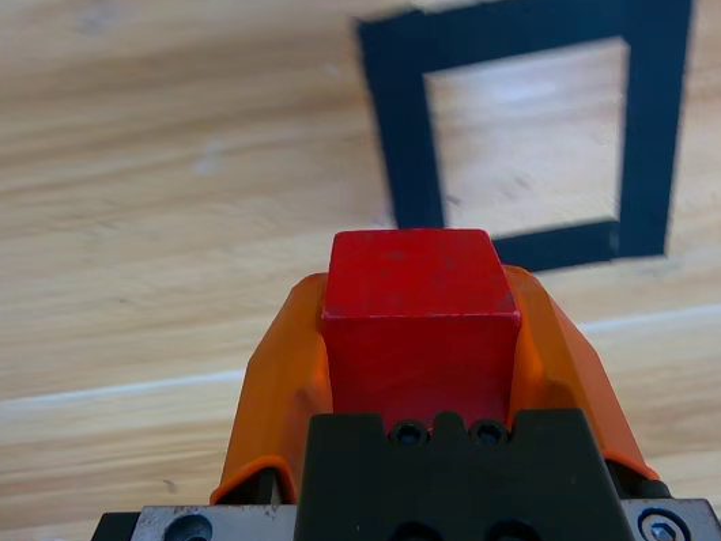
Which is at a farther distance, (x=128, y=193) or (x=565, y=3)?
(x=128, y=193)

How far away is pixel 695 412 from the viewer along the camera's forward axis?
0.24 metres

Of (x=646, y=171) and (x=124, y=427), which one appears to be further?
(x=124, y=427)

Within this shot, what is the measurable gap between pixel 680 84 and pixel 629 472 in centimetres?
13.9

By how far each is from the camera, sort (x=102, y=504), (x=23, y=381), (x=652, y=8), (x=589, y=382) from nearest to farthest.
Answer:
(x=589, y=382)
(x=652, y=8)
(x=23, y=381)
(x=102, y=504)

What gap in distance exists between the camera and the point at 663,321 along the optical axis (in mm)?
216

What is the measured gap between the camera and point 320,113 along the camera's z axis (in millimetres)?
176

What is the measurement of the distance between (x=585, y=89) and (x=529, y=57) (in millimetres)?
22

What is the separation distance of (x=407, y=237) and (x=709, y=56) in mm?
120

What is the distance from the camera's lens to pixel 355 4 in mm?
159

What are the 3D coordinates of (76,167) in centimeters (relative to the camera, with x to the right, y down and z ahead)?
(-10.0, -3.6, 19.0)

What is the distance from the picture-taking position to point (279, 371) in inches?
4.00

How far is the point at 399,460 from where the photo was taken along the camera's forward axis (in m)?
0.07

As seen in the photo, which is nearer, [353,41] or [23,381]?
[353,41]

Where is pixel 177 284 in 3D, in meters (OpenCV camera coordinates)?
(-0.072, 0.006, 0.214)

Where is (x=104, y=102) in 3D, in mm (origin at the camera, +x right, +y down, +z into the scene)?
(-85, -56, 177)

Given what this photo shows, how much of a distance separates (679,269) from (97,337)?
239mm

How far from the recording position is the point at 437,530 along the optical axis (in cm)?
6.4

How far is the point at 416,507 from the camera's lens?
0.07 metres

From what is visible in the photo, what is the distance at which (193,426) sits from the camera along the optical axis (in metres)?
0.26

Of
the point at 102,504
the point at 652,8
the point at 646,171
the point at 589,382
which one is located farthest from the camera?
the point at 102,504

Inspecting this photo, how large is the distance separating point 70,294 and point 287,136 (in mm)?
114

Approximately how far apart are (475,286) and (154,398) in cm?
18.9
